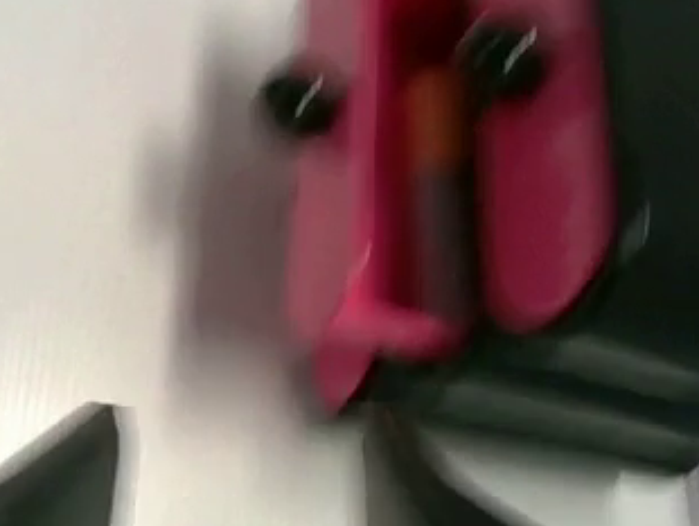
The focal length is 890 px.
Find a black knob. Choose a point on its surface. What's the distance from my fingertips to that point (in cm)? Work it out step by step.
Where the fingertips would meet: pixel (238, 428), depth ~ 14.9 cm
Black knob: pixel (503, 57), depth ~ 29.2 cm
Forward = object depth - fingertip depth = 29.2 - 14.9 = 14.3 cm
Right of the fingertips ~ 8.2 cm
Down from the fingertips ~ -10.7 cm
Distance = sqrt(forward**2 + right**2 + down**2) = sqrt(14.3**2 + 8.2**2 + (-10.7)**2) = 19.7 cm
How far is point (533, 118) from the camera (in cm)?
29.4
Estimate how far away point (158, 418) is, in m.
0.358
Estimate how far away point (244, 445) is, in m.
0.372
